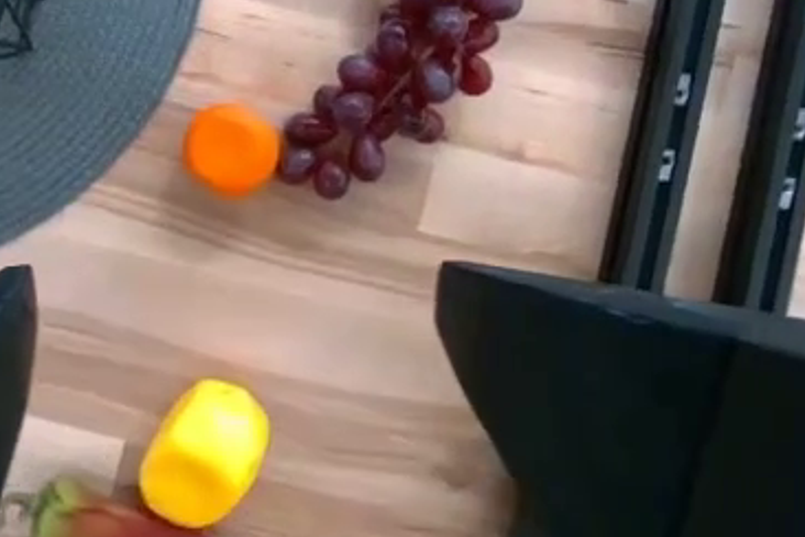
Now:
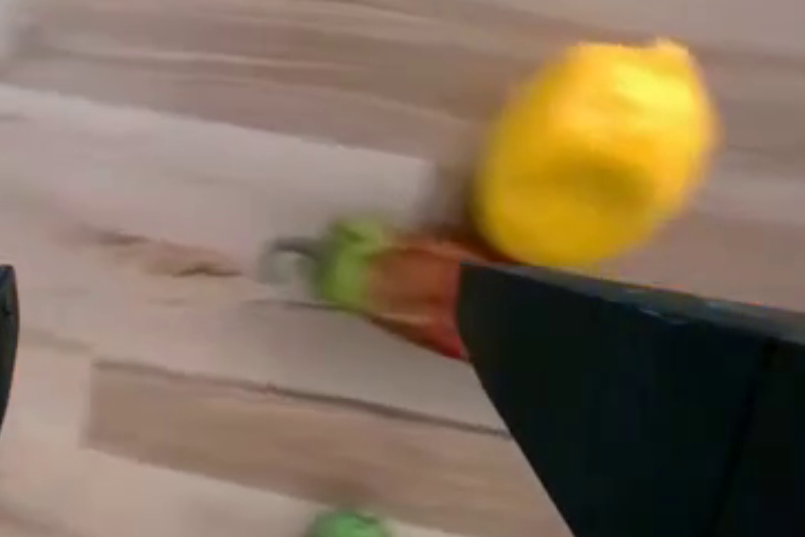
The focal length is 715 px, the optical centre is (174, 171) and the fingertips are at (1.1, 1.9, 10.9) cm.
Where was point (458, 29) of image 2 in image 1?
[147, 357]
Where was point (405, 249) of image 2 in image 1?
[89, 508]
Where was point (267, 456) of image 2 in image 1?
out of view
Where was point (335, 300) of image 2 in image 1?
out of view
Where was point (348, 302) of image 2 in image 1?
out of view
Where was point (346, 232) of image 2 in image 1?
[54, 492]
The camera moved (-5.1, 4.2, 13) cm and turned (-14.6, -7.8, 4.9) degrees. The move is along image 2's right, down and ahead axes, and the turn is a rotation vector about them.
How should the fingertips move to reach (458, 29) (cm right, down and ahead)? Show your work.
Match in image 1: (147, 357)
Lens distortion: small
With the camera's turn undone = (147, 357) rotated by (14.6, 7.8, -4.9) degrees = (252, 169)
Disparity in x = 252 − 458 = -206 px
Pixels from centre = 252 − 174 = 78 px
Depth = (focal length × move right − pixels from centre × move ahead) / disparity = (715 × (-5.1) − 78 × 13) / (-206) = (-3646.5 − 1014) / (-206) = -4660.5 / (-206) = 22.6 cm
Right of the camera = (x − centre x) × depth / focal length = (458 − 174) × 22.6 / 715 = 9.0 cm
Down from the camera = (y − centre y) × depth / focal length = (29 − 171) × 22.6 / 715 = -4.5 cm
From the fingertips = (right, down, depth) − fingertips = (9.0, -4.5, 22.6) − (1.1, 1.9, 10.9) = (7.9, -6.4, 11.7) cm
Would closing now pinch that exact spot? no
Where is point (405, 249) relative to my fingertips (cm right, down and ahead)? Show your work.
Match in image 1: (89, 508)
Lens distortion: small
With the camera's turn undone = (89, 508) rotated by (14.6, 7.8, -4.9) degrees = (209, 306)
Disparity in x = 209 − 405 = -196 px
Pixels from centre = 209 − 174 = 35 px
Depth = (focal length × move right − pixels from centre × move ahead) / disparity = (715 × (-5.1) − 35 × 13) / (-196) = (-3646.5 − 455) / (-196) = -4101.5 / (-196) = 20.9 cm
Right of the camera = (x − centre x) × depth / focal length = (405 − 174) × 20.9 / 715 = 6.8 cm
Down from the camera = (y − centre y) × depth / focal length = (249 − 171) × 20.9 / 715 = 2.3 cm
From the fingertips = (right, down, depth) − fingertips = (6.8, 2.3, 20.9) − (1.1, 1.9, 10.9) = (5.7, 0.4, 10.0) cm
Would closing now pinch that exact spot? no
